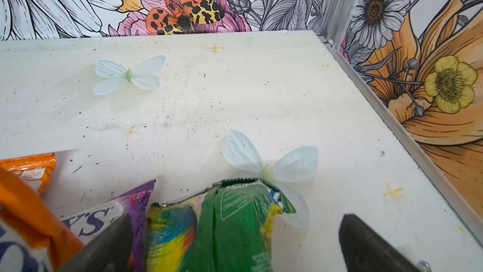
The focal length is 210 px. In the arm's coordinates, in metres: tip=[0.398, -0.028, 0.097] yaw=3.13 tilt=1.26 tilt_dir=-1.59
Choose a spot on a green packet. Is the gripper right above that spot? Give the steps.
Green packet: at (234, 243)
Going straight down, the gripper lands at: (233, 243)
Error right in the image ≈ 0.000 m
Error up in the image ≈ 0.000 m
Image right, in the arm's axes = (cos(yaw), sin(yaw)) = (cos(3.13), sin(3.13)) = (-1.000, 0.012)
Image up, in the arm's axes = (-sin(yaw), cos(yaw)) = (-0.012, -1.000)
Move = error right × image right + error up × image up = 0.000 × (-1.000, 0.012) + 0.000 × (-0.012, -1.000) = (0.000, 0.000) m
Goal = tip + move = (0.398, -0.028) + (0.000, 0.000) = (0.398, -0.028) m
Length of the move = √(0.000² + 0.000²) = 0.000 m
Lined up (within 0.02 m)? 0.000 < 0.02, so yes
